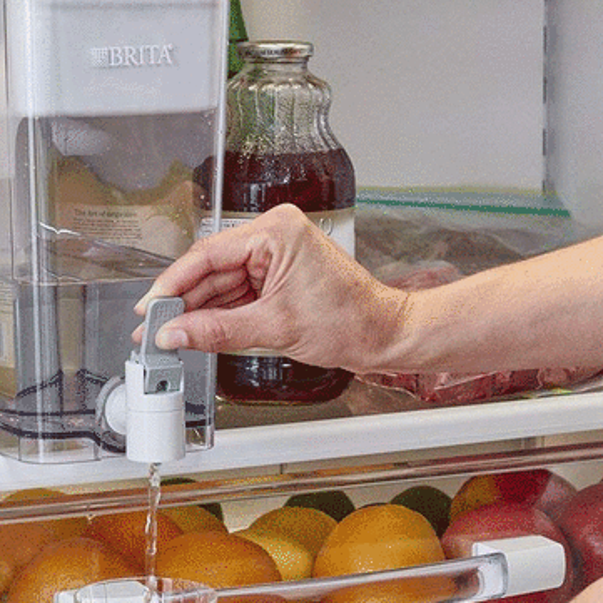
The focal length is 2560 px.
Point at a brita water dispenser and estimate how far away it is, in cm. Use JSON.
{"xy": [39, 171], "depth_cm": 134.5}
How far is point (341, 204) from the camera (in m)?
1.452
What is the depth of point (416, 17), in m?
1.735
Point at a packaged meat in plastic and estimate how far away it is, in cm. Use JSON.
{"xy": [460, 256], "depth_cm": 160.6}
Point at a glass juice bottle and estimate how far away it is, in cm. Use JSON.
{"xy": [284, 176], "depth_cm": 144.8}
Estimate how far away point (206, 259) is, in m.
1.350
